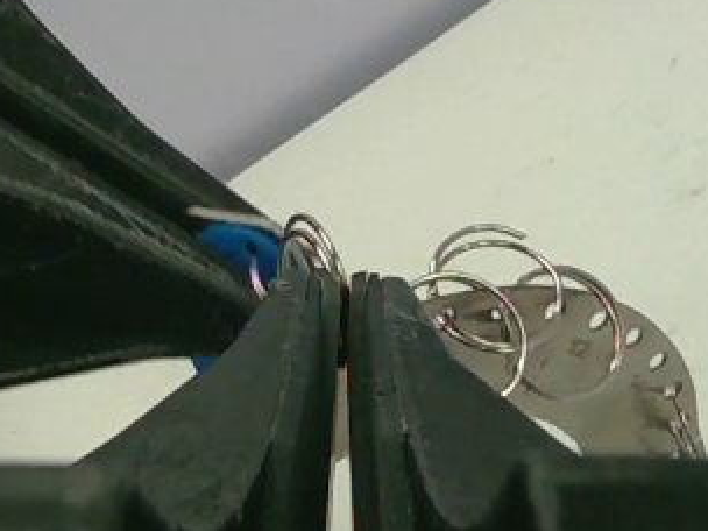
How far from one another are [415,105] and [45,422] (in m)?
0.327

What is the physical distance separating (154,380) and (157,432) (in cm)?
51.5

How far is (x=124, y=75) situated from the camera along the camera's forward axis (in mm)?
676

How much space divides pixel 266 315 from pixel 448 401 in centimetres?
3.4

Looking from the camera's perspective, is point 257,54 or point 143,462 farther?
point 257,54

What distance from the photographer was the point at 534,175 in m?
0.614

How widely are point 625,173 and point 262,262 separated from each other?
0.459 meters

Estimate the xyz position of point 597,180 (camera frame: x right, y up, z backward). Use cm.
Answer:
(14.3, 5.1, -59.1)

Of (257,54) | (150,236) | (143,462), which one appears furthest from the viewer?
(257,54)

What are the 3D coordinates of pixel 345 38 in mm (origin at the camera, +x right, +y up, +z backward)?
(-6, 174, -763)

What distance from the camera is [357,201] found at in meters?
0.655

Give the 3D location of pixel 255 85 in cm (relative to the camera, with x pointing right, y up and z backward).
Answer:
(-7.3, 13.3, -73.6)

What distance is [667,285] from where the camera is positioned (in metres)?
0.513

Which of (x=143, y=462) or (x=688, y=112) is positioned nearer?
(x=143, y=462)

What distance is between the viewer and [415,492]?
74 mm

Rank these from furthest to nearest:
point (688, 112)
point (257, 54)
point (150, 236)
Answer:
point (257, 54), point (688, 112), point (150, 236)

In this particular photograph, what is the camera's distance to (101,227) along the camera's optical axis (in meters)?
0.165

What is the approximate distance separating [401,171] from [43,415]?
0.879 ft

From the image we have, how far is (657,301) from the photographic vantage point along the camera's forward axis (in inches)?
19.92

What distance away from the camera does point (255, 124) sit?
2.461 feet

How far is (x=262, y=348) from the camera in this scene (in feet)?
0.360

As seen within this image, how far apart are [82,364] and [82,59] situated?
0.510 meters
